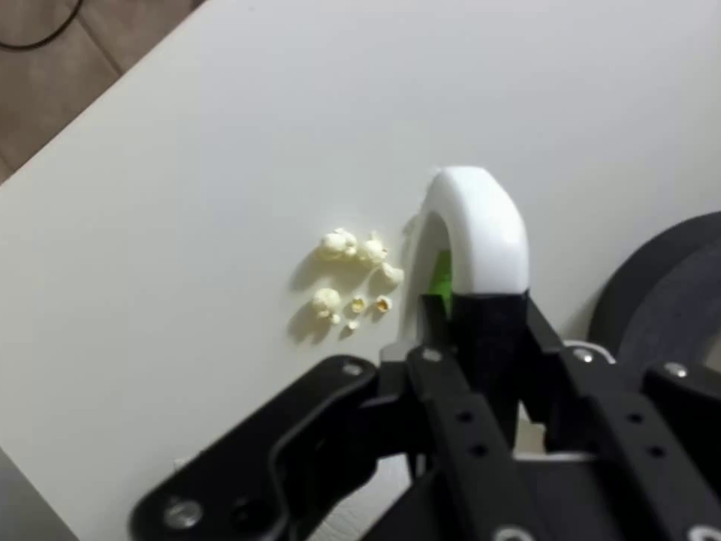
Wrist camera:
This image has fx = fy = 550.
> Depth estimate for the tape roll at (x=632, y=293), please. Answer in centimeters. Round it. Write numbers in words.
twenty-seven centimetres
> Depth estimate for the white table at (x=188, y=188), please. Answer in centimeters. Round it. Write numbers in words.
thirty-one centimetres
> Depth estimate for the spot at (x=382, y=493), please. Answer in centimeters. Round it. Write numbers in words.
thirty-three centimetres
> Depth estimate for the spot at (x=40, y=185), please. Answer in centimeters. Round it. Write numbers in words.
thirty-two centimetres
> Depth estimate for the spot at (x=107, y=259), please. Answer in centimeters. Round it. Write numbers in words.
thirty-three centimetres
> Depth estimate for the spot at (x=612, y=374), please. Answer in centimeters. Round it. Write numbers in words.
twelve centimetres
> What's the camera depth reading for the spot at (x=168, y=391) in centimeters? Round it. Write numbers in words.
thirty-four centimetres
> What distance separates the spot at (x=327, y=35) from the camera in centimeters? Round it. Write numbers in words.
twenty-nine centimetres
